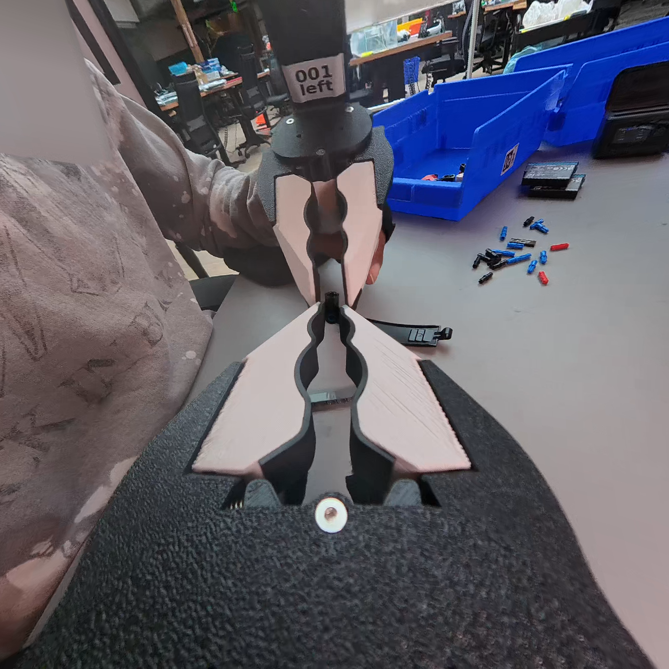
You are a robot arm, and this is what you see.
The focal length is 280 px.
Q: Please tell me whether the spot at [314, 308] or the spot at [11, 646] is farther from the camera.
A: the spot at [11, 646]
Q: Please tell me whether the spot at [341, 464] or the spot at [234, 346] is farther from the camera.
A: the spot at [234, 346]
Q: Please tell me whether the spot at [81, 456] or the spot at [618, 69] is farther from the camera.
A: the spot at [618, 69]
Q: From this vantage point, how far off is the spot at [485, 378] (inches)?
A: 8.2 inches
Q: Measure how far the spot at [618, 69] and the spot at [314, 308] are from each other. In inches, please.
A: 22.9 inches
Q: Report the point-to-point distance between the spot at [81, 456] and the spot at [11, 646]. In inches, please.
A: 4.2 inches
